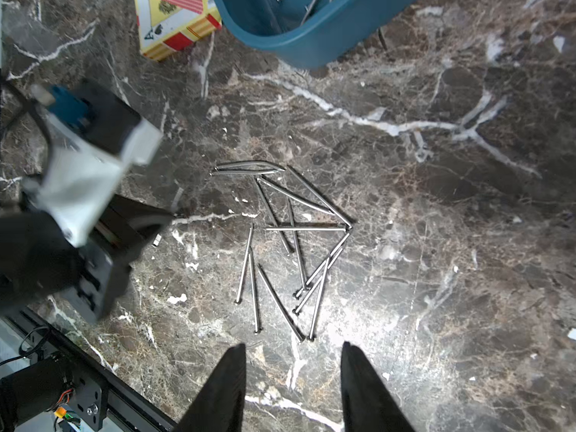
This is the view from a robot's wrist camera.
Prompt: Operator question: is the storage box at pixel (177,15) to the gripper's left in this view?
[a] Yes
[b] No
Response: [a]

Prompt: After going 10 centimetres forward, am I still short of the storage box at pixel (177,15)?
[a] Yes
[b] No
Response: [a]

Prompt: Identify whether the end effector should move up or down in the wrist image to point at the storage box at pixel (177,15).
[a] down
[b] up
Response: [b]

